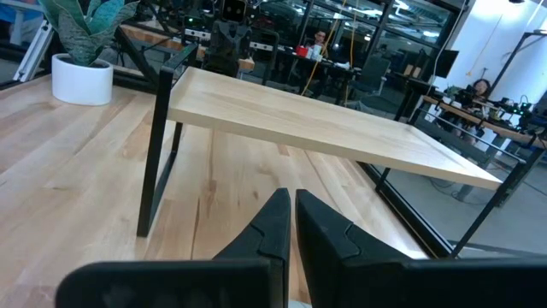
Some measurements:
> What's the camera depth reading for the spot at pixel (53, 164)?
A: 35 cm B: 51 cm
A: 35 cm
> Please determine whether the spot at pixel (70, 246) is closer to the camera than the spot at pixel (409, 36).
A: Yes B: No
A: Yes
> Roughly how far is the spot at pixel (53, 164) from the spot at pixel (314, 280) in the actual scene?
A: 40 cm B: 21 cm
A: 40 cm
> The spot at pixel (105, 241) — depth?
A: 72 cm B: 17 cm C: 45 cm D: 28 cm
D: 28 cm
